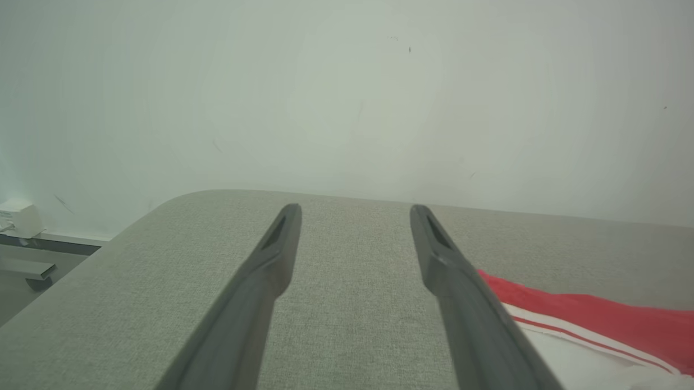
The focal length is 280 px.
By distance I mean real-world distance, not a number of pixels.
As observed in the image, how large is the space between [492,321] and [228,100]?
2.095ft

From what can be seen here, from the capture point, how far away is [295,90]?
56.9 cm

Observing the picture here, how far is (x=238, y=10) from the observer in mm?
518

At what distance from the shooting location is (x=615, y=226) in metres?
0.428

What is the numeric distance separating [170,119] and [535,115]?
79.2 centimetres

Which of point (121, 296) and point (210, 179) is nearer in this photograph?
point (121, 296)

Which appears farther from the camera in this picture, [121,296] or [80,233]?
[80,233]

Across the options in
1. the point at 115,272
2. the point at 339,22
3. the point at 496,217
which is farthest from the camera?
the point at 339,22

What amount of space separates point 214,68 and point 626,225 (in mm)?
815

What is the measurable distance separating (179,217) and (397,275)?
326 millimetres

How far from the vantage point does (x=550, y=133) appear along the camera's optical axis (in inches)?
22.84

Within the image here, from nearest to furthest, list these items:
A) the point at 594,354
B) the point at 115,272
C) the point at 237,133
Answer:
the point at 594,354, the point at 115,272, the point at 237,133

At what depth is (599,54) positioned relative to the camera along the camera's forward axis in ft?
1.692

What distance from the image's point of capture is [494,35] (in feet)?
1.684

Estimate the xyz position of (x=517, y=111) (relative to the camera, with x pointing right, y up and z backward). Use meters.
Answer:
(0.356, 0.173, -0.567)

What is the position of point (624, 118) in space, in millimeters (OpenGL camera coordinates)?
(590, 163, -560)

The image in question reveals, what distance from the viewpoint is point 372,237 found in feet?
1.142

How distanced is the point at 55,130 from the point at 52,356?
700 mm

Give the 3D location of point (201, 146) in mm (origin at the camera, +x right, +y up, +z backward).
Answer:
(-335, 112, -627)

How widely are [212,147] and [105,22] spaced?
1.039 feet

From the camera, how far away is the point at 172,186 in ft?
2.202

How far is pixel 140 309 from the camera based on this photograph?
0.242 metres

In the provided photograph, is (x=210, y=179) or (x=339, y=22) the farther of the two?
(x=210, y=179)
